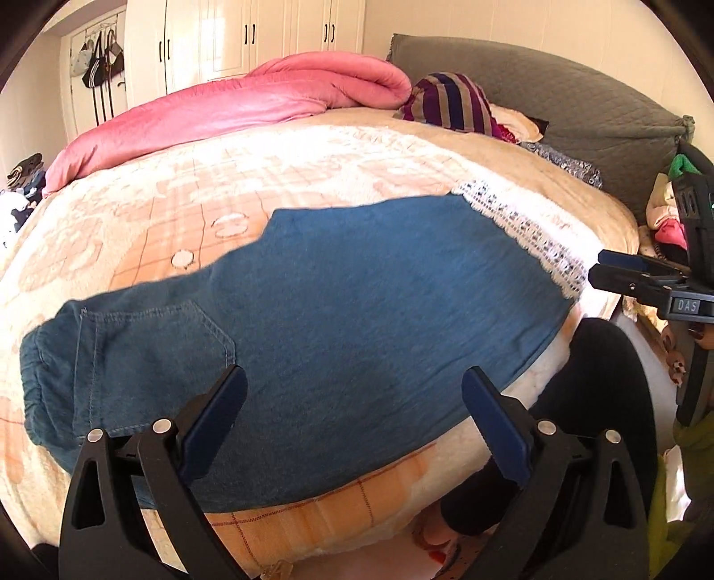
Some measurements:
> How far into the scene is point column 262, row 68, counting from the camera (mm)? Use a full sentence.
The distance between the lens and point column 262, row 68 is 920 mm.
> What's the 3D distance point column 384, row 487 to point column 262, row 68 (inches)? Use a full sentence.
A string stretched from point column 384, row 487 to point column 262, row 68 would measure 59 in.
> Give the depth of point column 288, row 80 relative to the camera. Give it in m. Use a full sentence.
In camera coordinates, point column 288, row 80 has a depth of 0.87 m.
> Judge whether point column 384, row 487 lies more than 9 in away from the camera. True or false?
false
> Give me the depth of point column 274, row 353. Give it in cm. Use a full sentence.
Measured from the camera, point column 274, row 353 is 16 cm away.
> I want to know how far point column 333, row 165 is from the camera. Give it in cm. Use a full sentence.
In this image, the depth of point column 333, row 165 is roughly 42 cm.
